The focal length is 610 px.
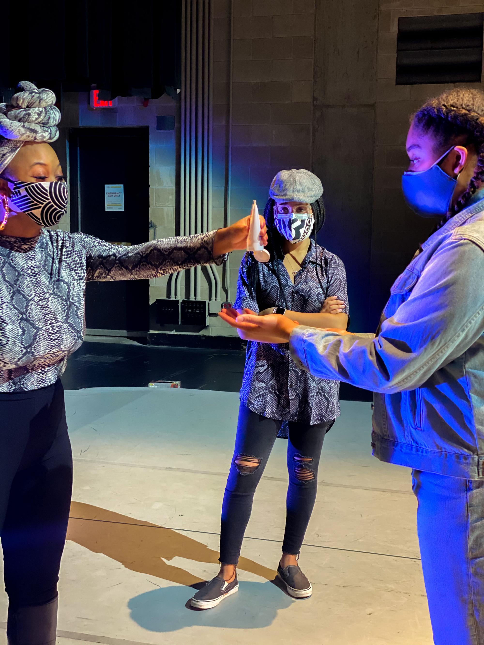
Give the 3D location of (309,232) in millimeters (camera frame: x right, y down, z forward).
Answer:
(261, -348, 2352)

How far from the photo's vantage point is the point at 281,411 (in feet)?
7.18

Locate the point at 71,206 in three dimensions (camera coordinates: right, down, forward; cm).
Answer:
(-223, -151, 800)

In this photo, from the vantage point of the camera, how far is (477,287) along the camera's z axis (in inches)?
42.6

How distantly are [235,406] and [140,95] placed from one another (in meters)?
4.07

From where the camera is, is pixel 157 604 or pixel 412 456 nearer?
pixel 412 456

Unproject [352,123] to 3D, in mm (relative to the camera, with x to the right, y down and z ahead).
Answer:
(1265, -2271, 6973)

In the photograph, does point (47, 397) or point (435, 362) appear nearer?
point (435, 362)

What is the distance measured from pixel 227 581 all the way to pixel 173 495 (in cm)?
89

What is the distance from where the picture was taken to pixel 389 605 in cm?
217

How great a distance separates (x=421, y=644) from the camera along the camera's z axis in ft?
6.45

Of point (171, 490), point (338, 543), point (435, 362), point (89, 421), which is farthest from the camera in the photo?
point (89, 421)

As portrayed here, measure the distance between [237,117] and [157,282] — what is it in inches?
87.0

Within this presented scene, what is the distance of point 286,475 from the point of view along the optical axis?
3.34 m

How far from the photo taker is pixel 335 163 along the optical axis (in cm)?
706

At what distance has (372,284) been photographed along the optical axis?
281 inches

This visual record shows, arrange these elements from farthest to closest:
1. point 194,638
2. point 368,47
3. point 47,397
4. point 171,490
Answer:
1. point 368,47
2. point 171,490
3. point 194,638
4. point 47,397

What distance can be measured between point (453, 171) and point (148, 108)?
22.4ft

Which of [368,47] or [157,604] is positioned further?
[368,47]

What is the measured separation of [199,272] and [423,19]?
3.77 meters

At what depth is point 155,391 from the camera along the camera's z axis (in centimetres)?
500

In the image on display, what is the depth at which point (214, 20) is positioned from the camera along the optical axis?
7109 millimetres

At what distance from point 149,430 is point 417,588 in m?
2.19
